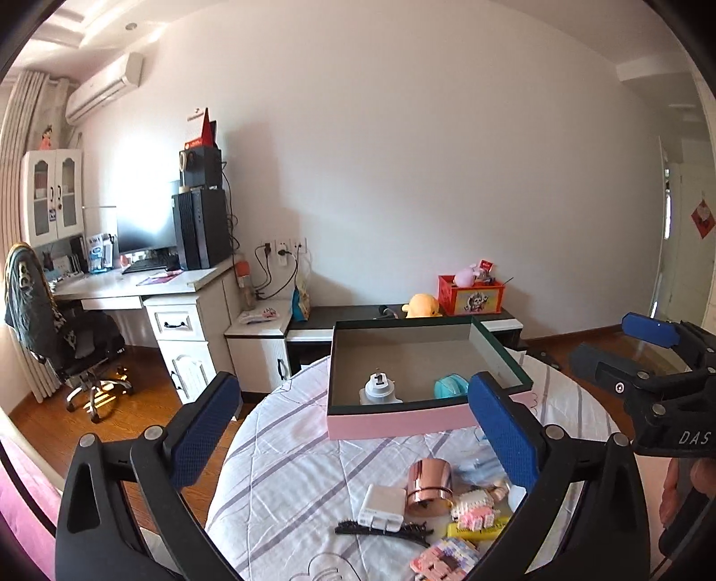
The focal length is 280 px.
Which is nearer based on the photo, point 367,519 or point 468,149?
point 367,519

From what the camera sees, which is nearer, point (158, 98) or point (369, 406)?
point (369, 406)

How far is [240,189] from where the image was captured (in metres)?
1.34

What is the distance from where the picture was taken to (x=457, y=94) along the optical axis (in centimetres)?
119.6

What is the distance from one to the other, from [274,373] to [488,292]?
1.17 meters

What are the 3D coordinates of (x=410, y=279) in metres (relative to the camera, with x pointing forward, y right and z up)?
(1.528, 0.329, 0.080)

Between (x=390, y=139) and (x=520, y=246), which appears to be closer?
(x=390, y=139)

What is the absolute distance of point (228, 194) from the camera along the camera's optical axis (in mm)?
1345

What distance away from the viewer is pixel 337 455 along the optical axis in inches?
11.50

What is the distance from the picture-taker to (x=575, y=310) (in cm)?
163.8

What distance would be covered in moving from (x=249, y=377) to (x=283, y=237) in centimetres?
75.6

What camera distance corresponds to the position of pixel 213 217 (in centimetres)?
115.5

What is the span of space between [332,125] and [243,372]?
1353 mm

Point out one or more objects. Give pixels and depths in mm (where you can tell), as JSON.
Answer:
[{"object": "black comb", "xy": [381, 531]}, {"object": "rose-gold cup", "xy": [429, 485], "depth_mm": 208}, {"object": "teal case", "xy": [450, 387], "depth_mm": 337}, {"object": "white charger", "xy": [381, 507], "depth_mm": 191}, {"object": "computer", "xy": [196, 233], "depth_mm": 1083}, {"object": "white plug adapter", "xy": [380, 387], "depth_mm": 333}]

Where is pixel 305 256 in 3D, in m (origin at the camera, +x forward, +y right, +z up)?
(1.472, -0.248, 0.206)

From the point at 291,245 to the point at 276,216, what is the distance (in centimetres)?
17.7

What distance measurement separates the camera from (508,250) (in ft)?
4.88

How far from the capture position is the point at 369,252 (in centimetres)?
147.3
